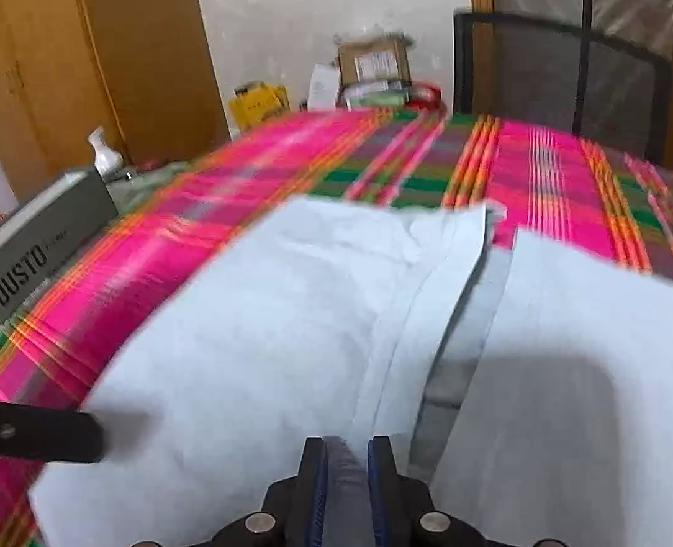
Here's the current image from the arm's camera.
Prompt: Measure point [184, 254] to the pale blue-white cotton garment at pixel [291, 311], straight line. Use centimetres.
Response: Estimated: 13.6 centimeters.

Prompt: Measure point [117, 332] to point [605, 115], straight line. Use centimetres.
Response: Estimated: 172.3 centimeters.

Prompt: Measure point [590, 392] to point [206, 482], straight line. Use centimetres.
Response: Estimated: 15.7 centimeters.

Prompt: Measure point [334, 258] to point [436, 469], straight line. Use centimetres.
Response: Estimated: 12.1 centimeters.

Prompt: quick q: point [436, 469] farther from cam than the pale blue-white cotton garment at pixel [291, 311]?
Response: No.

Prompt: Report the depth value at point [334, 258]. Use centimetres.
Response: Estimated at 20.5 centimeters.

